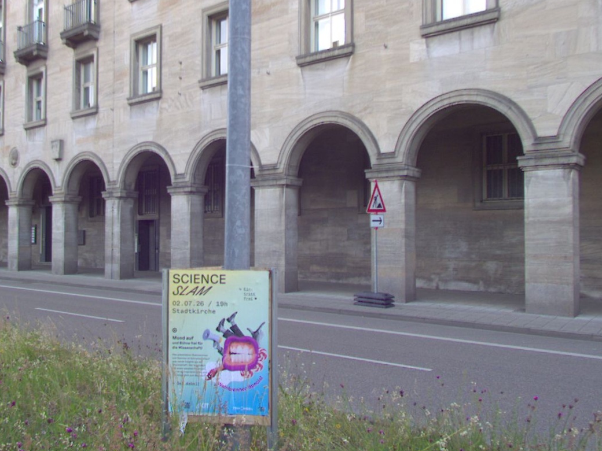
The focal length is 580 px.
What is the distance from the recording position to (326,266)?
20.2 meters

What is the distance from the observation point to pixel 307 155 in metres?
20.5

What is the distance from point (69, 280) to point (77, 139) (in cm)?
563

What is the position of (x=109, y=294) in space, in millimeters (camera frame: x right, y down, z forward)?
(-6088, 2142, 17671)

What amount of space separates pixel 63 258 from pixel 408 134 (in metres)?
15.1

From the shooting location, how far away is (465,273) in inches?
696

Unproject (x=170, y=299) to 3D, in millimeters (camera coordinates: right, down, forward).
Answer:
(-3821, 2115, 16508)

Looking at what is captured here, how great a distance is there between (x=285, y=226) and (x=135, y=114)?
775 centimetres

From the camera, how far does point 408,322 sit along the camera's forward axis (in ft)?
42.1

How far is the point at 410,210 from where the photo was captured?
15172mm

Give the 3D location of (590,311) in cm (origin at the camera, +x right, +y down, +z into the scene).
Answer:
(622, 183, 1391)

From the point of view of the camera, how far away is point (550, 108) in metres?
13.4

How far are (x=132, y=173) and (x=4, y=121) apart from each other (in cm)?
936

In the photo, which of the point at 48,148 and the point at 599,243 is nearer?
the point at 599,243

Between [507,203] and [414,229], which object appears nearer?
[414,229]

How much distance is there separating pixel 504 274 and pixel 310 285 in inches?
226

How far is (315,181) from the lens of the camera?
20.4 m

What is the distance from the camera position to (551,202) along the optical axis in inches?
524

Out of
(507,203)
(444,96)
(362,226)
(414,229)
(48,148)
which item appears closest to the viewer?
(444,96)

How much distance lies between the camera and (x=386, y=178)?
15189mm

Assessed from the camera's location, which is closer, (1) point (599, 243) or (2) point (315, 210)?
(1) point (599, 243)

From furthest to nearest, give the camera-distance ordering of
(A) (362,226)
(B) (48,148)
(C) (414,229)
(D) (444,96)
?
(B) (48,148) > (A) (362,226) > (C) (414,229) > (D) (444,96)

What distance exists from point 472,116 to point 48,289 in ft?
47.4
